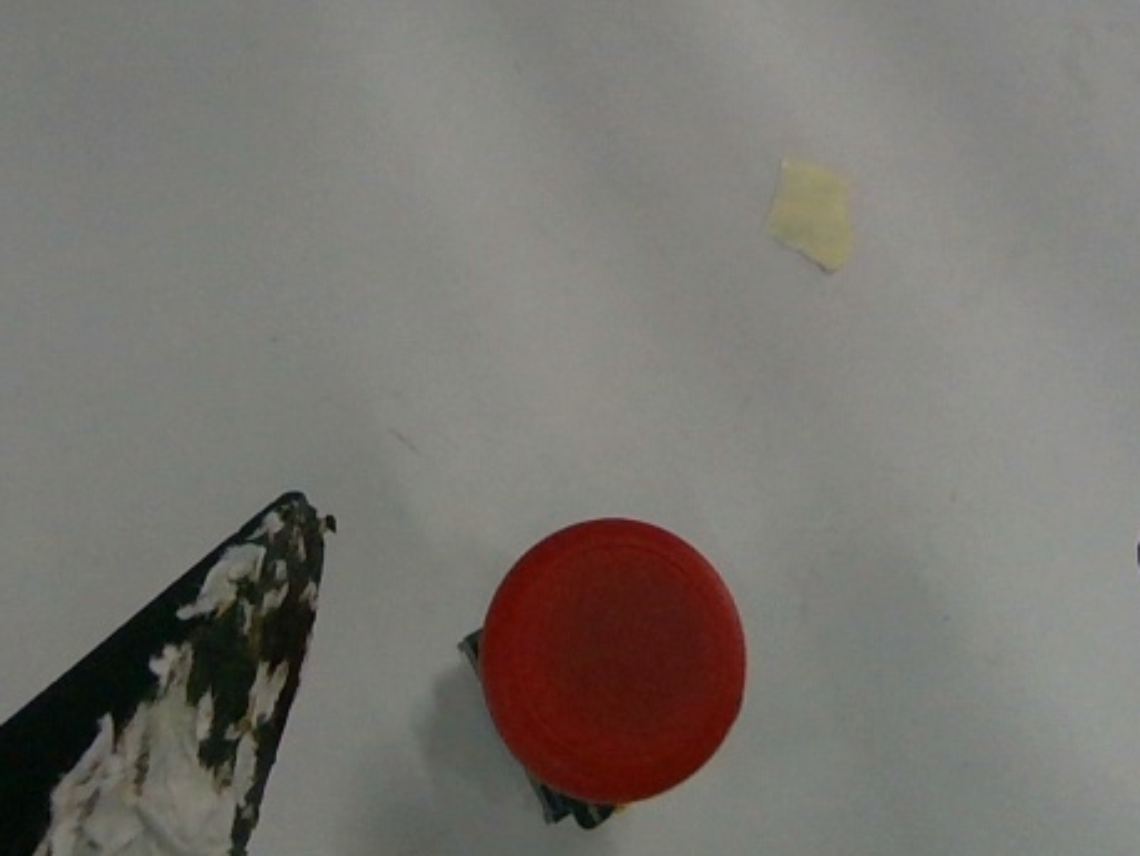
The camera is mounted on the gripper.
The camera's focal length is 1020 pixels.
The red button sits fourteen centimetres from the camera.
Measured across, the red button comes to four centimetres.
